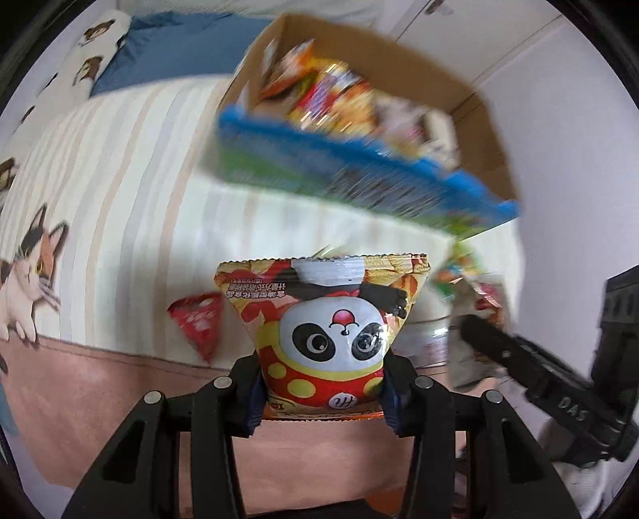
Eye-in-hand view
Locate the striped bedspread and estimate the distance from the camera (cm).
(120, 180), 20 centimetres

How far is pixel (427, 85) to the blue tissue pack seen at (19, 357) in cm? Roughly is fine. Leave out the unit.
Not found

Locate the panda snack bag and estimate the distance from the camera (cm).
(324, 319), 9 centimetres

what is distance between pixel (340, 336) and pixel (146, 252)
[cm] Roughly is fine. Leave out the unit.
23

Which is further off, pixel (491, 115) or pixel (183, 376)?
pixel (491, 115)

